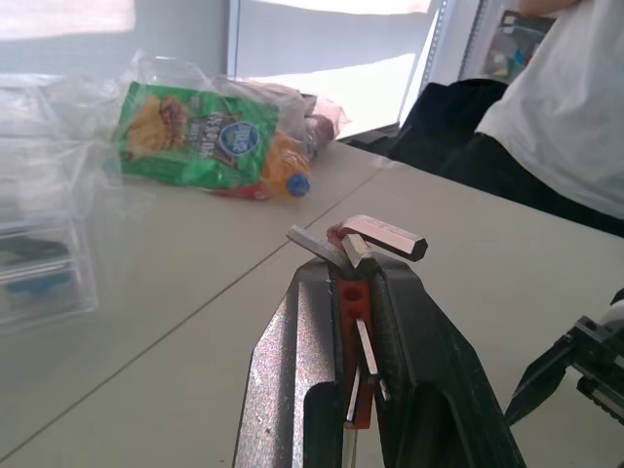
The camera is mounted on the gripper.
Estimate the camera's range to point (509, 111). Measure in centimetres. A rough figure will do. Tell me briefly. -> Judging by eye, point (509, 111) is 79 cm from the camera.
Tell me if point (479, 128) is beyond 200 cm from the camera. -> No.
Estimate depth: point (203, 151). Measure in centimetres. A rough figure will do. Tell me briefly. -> The camera is separated from point (203, 151) by 50 cm.
